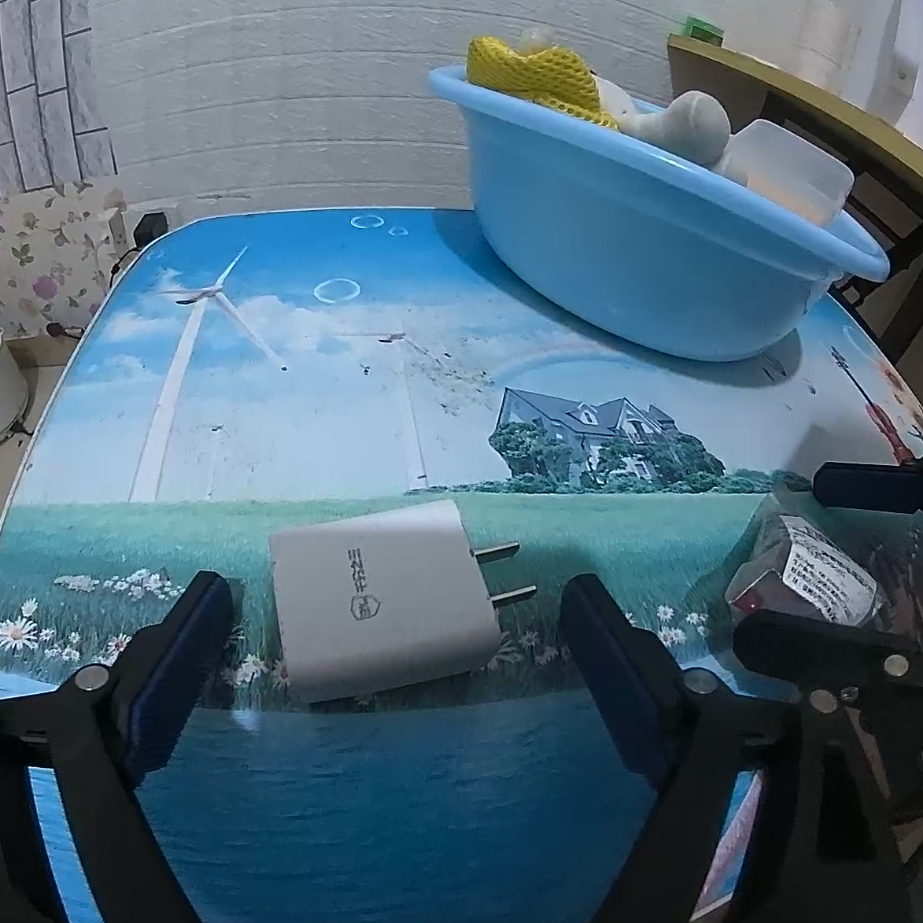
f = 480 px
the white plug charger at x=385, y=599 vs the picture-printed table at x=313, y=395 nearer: the white plug charger
